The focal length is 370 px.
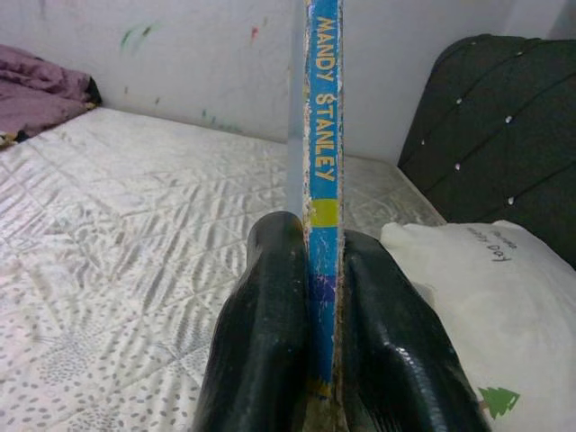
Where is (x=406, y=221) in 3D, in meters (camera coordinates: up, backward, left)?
(-0.022, -1.109, -0.354)

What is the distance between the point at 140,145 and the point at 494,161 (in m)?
1.06

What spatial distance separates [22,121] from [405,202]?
121.7cm

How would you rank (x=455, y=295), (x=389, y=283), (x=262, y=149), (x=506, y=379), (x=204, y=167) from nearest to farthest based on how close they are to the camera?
(x=389, y=283) → (x=506, y=379) → (x=455, y=295) → (x=204, y=167) → (x=262, y=149)

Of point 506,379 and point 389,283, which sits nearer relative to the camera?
point 389,283

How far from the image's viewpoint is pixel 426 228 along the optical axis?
2.784ft

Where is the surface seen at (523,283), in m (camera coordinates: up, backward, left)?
(-0.115, -0.604, -0.389)

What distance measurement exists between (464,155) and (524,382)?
801 mm

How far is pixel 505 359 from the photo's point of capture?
51.2 cm

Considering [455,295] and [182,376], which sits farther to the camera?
[455,295]

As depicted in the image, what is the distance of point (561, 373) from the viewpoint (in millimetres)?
474

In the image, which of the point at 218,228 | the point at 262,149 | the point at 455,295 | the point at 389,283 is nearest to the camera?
the point at 389,283

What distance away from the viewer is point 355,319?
63 mm

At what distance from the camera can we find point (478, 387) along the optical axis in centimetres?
51.0

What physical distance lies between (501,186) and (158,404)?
93.3 cm

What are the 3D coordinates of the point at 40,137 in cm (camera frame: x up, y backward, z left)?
(22.5, -105.6, 72.5)

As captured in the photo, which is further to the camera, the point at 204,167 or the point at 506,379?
the point at 204,167

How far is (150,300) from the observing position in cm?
60.3

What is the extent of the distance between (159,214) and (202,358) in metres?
0.41

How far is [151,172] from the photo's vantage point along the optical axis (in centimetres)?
101.3

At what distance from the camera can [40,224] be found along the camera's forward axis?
2.340 ft

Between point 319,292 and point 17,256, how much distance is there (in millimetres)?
732

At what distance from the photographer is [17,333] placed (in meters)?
0.50
